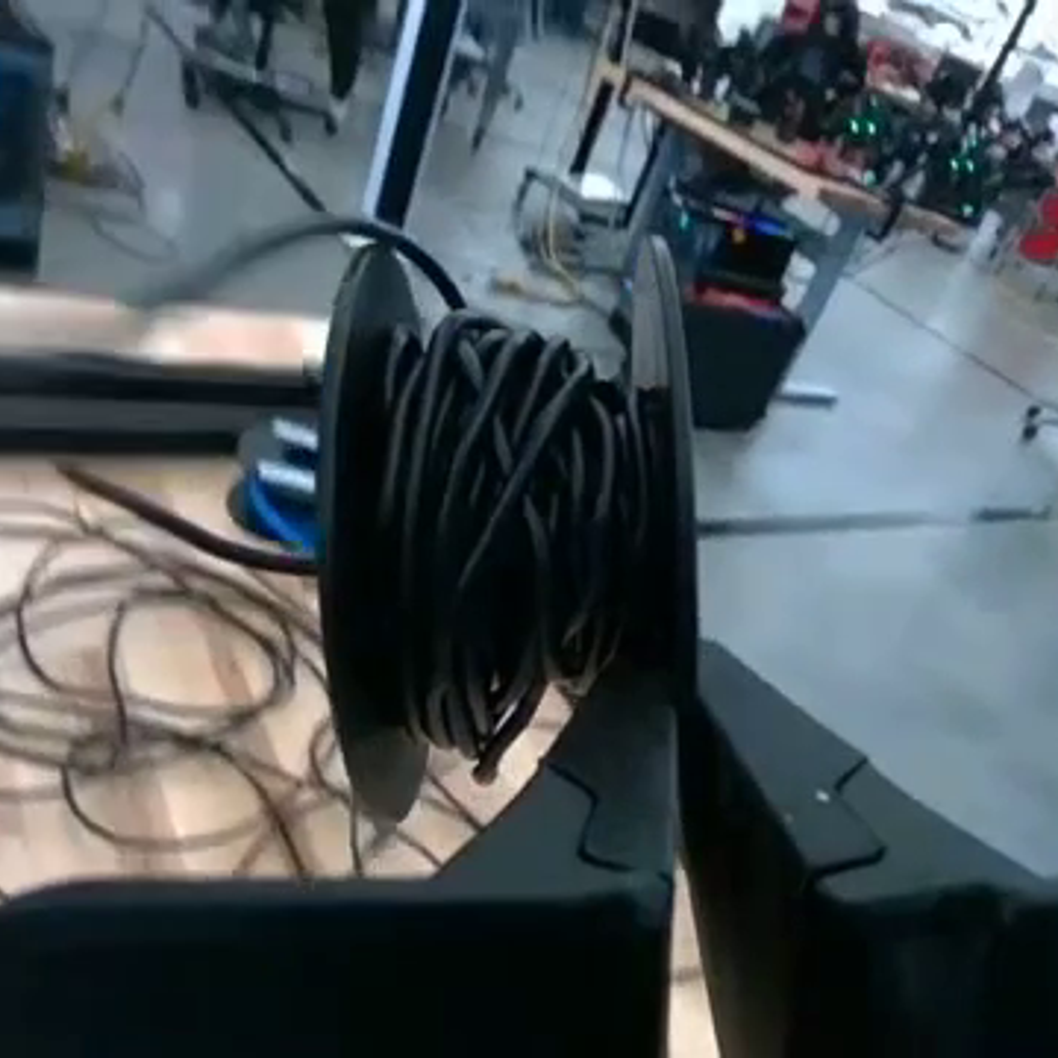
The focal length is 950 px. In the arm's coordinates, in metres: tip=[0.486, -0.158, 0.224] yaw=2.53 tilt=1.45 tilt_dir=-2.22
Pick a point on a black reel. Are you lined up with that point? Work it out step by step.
Black reel: at (392, 627)
Going straight down, the gripper lands at: (673, 681)
Gap right in the picture ≈ -0.033 m
Gap up in the picture ≈ 0.003 m
Picture right, in the arm's axes = (cos(yaw), sin(yaw)) = (cos(2.53), sin(2.53)) = (-0.819, 0.574)
Picture up, in the arm's axes = (-sin(yaw), cos(yaw)) = (-0.574, -0.819)
Move = gap right × picture right + gap up × picture up = -0.033 × (-0.819, 0.574) + 0.003 × (-0.574, -0.819) = (0.025, -0.021) m
Target = tip + move = (0.486, -0.158) + (0.025, -0.021) = (0.511, -0.179) m
Distance to move = √(0.025² + (-0.021)²) = 0.033 m
Lined up (within 0.02 m)? 0.033 ≥ 0.02, so no
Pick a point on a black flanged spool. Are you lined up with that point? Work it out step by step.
Black flanged spool: at (386, 750)
Going straight down, the gripper lands at: (673, 681)
Gap right in the picture ≈ -0.029 m
Gap up in the picture ≈ 0.000 m
Picture right, in the arm's axes = (cos(yaw), sin(yaw)) = (cos(2.53), sin(2.53)) = (-0.819, 0.574)
Picture up, in the arm's axes = (-sin(yaw), cos(yaw)) = (-0.574, -0.819)
Move = gap right × picture right + gap up × picture up = -0.029 × (-0.819, 0.574) + 0.000 × (-0.574, -0.819) = (0.024, -0.017) m
Target = tip + move = (0.486, -0.158) + (0.024, -0.017) = (0.510, -0.175) m
Distance to move = √(0.024² + (-0.017)²) = 0.029 m
Lined up (within 0.02 m)? 0.029 ≥ 0.02, so no
